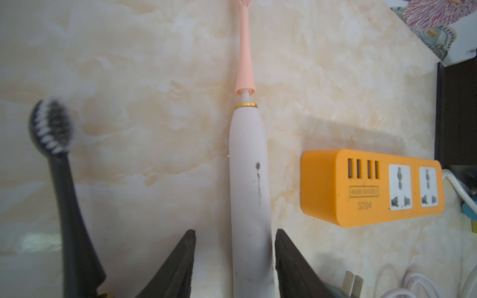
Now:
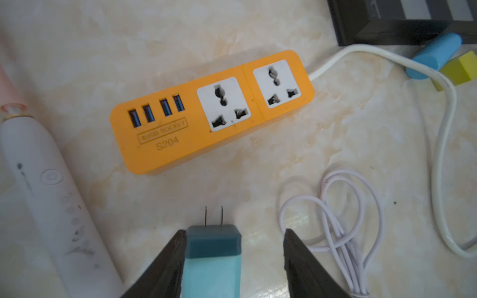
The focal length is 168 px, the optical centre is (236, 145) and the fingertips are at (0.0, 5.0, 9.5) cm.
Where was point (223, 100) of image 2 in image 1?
[400, 184]
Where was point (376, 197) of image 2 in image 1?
out of view
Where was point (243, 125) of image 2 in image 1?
[406, 214]
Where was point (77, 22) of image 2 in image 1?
[293, 33]
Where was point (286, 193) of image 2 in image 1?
[383, 277]
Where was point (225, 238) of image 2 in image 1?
out of view
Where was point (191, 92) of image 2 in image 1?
[386, 164]
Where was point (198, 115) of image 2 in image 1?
[385, 188]
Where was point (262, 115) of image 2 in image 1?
[417, 211]
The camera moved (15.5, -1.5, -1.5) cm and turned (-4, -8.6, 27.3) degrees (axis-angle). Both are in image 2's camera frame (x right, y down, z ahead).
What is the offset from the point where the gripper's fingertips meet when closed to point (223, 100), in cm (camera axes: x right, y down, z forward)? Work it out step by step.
Match in image 1: (400, 184)
Lens distortion: small
Without the rotation = (400, 184) rotated by (4, 8.6, -27.3) degrees = (455, 77)
Disparity in x = 455 − 223 = 232 px
Pixels from centre = 455 − 236 = 219 px
Depth = (focal length × move right − pixels from centre × move ahead) / disparity = (168 × 15.5 − 219 × (-1.5)) / 232 = (2604 − (-328.5)) / 232 = 2932.5 / 232 = 12.6 cm
Right of the camera ≈ -0.9 cm
Down from the camera ≈ -3.1 cm
From the fingertips = (right, down, depth) − fingertips = (-0.9, -3.1, 12.6) − (0.0, 5.0, 9.5) = (-0.9, -8.1, 3.1) cm
Between the fingers? no
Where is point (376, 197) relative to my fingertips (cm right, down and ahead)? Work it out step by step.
Match in image 1: out of view, so can't triangulate
Depth by eye ≈ 16.3 cm
Right of the camera ≈ 13.7 cm
Down from the camera ≈ 4.8 cm
From the fingertips = (right, down, depth) − fingertips = (13.7, 4.8, 16.3) − (0.0, 5.0, 9.5) = (13.7, -0.2, 6.8) cm
Between the fingers? no
